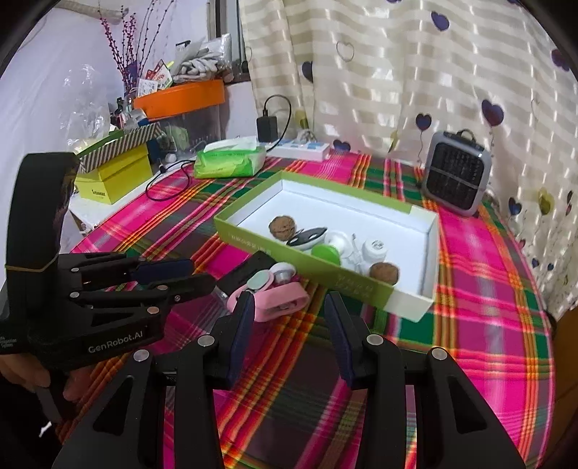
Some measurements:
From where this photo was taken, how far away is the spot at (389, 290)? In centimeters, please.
16.8

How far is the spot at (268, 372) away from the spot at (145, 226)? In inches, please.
11.4

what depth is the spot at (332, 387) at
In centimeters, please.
13.8

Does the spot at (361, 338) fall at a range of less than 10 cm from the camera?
Yes.

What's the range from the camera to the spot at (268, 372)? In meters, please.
0.150

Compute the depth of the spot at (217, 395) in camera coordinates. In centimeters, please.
13.3

